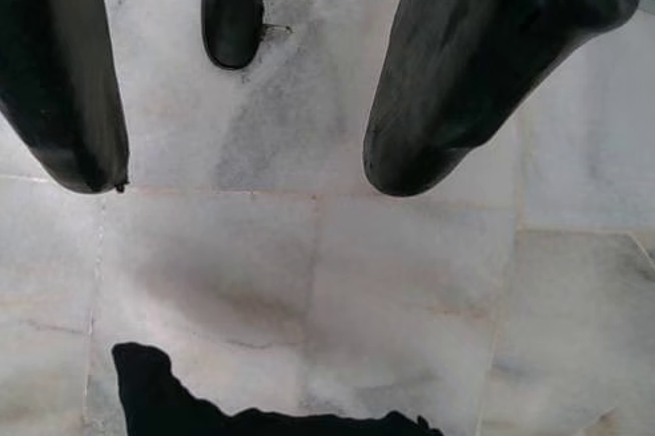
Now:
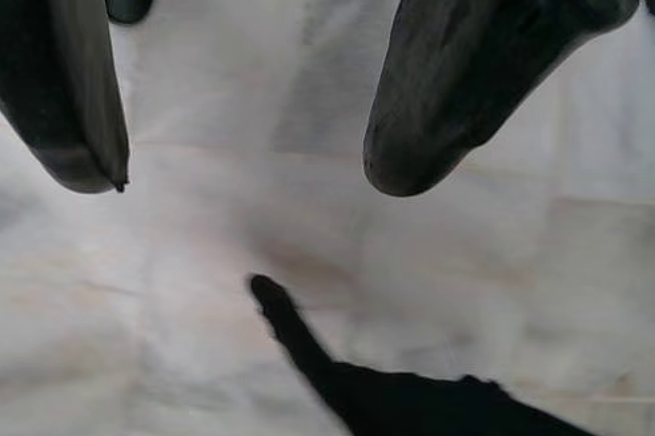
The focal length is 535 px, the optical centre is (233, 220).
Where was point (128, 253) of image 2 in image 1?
[72, 293]
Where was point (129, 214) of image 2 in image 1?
[73, 255]
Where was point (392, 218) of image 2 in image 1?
[341, 255]
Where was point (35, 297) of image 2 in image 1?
out of view
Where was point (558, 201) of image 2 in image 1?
[522, 233]
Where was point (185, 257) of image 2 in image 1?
[130, 296]
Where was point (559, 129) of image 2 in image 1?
[517, 160]
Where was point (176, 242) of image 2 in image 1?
[120, 282]
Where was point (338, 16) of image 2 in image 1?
[276, 53]
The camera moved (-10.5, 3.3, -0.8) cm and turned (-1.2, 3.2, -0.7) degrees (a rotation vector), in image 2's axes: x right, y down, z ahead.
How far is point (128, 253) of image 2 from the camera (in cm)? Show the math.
Match in image 1: (72, 293)
Lens distortion: small
Corrected for the turn = (72, 293) rotated by (1.2, -3.2, 0.7) degrees = (38, 281)
Parallax in x = 38 − 128 = -90 px
Pixels from centre = 38 − 233 = -195 px
Depth = (focal length × move right − pixels from centre × move ahead) ÷ parallax = (535 × (-10.5) − (-195) × (-0.8)) ÷ (-90) = (-5617.5 − 156) ÷ (-90) = -5773.5 ÷ (-90) = 64.2 cm
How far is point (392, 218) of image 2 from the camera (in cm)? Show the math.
Match in image 1: (341, 255)
Lens distortion: small
Corrected for the turn = (341, 255) rotated by (1.2, -3.2, 0.7) degrees = (310, 245)
Parallax in x = 310 − 392 = -82 px
Pixels from centre = 310 − 233 = 77 px
Depth = (focal length × move right − pixels from centre × move ahead) ÷ parallax = (535 × (-10.5) − 77 × (-0.8)) ÷ (-82) = (-5617.5 − (-61.6)) ÷ (-82) = -5555.9 ÷ (-82) = 67.8 cm
